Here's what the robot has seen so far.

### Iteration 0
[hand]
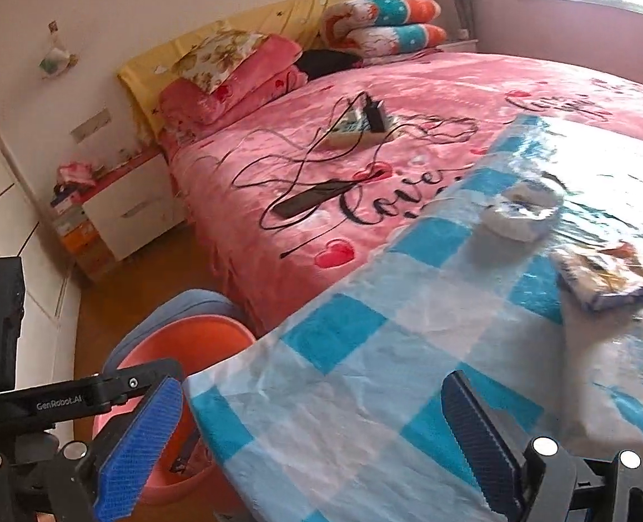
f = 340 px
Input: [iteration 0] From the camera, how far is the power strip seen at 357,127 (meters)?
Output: Maybe 0.789 metres.

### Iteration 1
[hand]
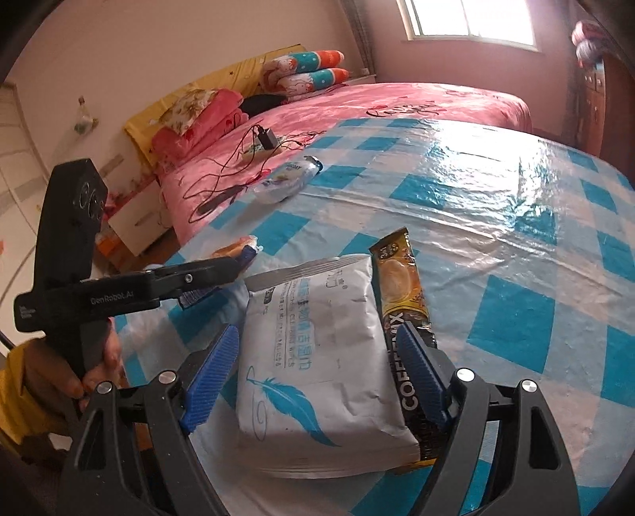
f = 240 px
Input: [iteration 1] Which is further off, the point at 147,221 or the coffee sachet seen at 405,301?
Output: The point at 147,221 is the farther one.

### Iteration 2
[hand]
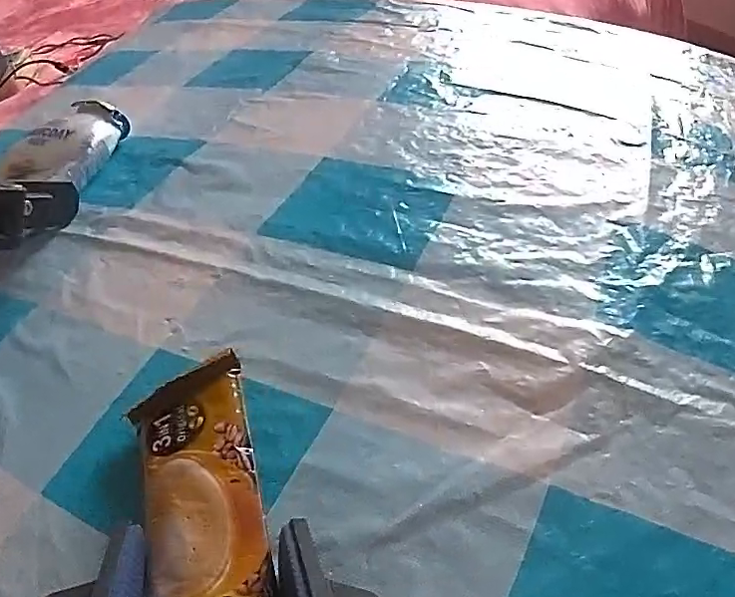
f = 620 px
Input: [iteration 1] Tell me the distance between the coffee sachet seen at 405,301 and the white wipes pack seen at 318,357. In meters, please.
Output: It's about 0.058 metres.
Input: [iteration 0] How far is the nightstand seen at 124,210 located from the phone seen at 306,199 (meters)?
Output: About 1.403 metres, straight-line.
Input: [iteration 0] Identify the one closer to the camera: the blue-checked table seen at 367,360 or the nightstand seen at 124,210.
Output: The closer one is the blue-checked table.
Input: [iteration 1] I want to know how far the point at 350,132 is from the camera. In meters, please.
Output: Somewhere near 0.412 metres.
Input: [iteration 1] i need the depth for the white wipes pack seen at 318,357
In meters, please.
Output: The depth is 0.118 metres.
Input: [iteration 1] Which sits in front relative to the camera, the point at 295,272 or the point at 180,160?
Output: The closer one is the point at 295,272.
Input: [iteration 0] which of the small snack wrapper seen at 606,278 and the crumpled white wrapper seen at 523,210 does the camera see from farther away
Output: The crumpled white wrapper is more distant.
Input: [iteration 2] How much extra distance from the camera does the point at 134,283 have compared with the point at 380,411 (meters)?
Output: Just about 0.041 metres.
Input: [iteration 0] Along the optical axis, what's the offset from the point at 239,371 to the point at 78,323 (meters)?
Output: It's 1.219 metres farther away.
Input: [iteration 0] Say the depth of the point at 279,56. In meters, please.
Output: It's 1.463 metres away.
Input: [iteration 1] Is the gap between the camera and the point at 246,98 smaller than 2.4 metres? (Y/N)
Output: Y.
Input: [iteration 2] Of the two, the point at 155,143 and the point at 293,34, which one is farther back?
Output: Probably the point at 293,34.
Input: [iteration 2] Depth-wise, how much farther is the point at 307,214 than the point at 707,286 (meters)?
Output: Depth difference is 0.032 metres.
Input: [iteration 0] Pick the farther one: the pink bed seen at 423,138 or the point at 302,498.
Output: The more distant is the pink bed seen at 423,138.
